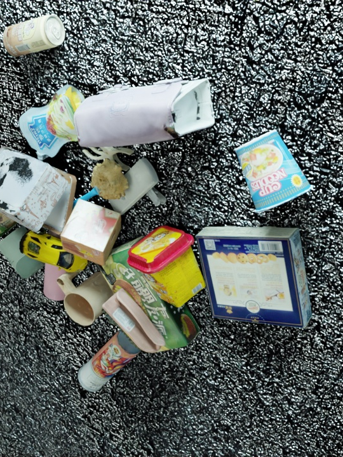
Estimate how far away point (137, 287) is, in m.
1.198
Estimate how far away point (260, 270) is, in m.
1.042
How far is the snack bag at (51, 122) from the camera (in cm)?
119.5
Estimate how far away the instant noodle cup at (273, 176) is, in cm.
93.4
